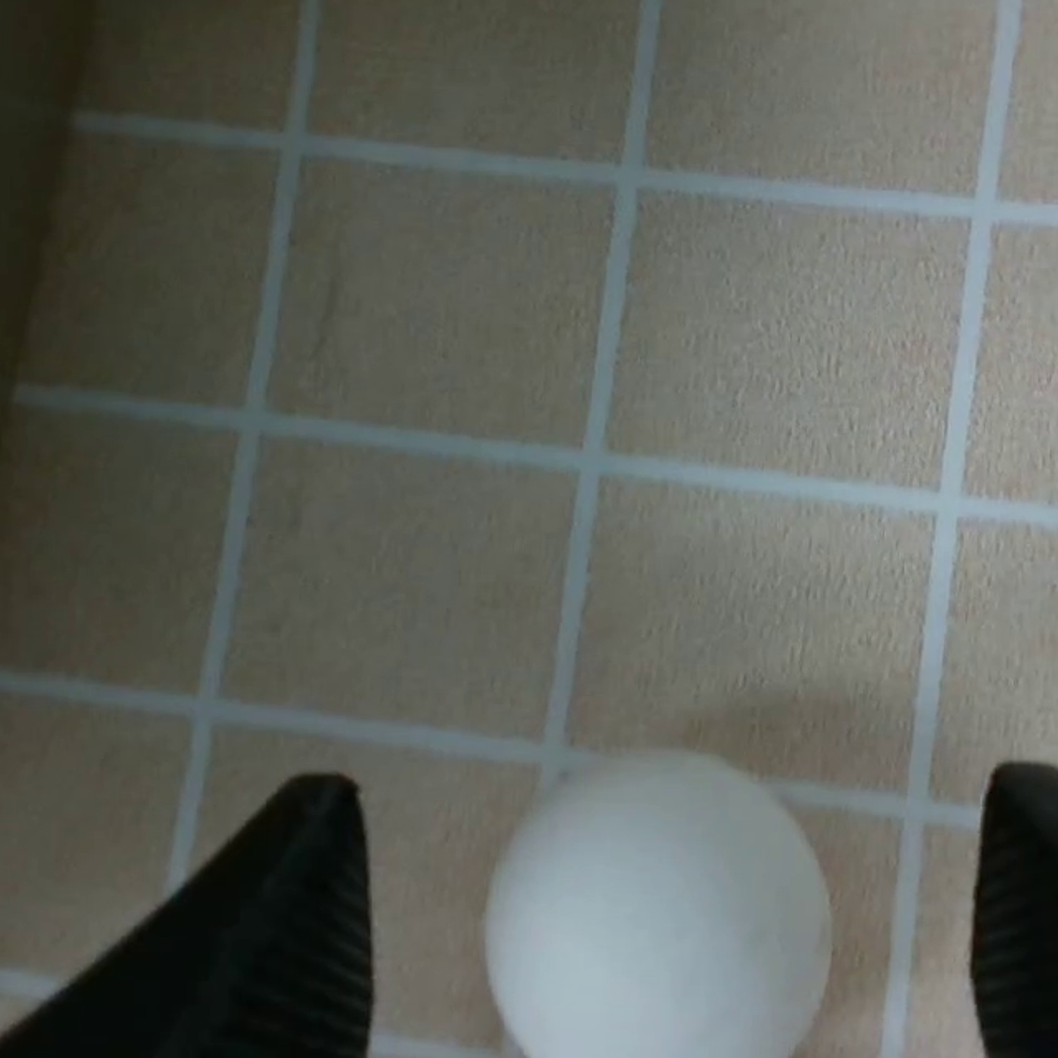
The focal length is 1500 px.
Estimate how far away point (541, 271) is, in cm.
19.9
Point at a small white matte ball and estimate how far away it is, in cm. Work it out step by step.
Position in the image: (660, 915)
Endpoints: (490, 905), (829, 905)
Apparent span = 829 - 490 = 339 px
Physical span: about 3.8 cm
Depth = focal length * physical span / apparent span = 1500 * 3.8 / 339 = 16.8 cm
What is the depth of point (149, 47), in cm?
20.7
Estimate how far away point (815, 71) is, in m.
0.198
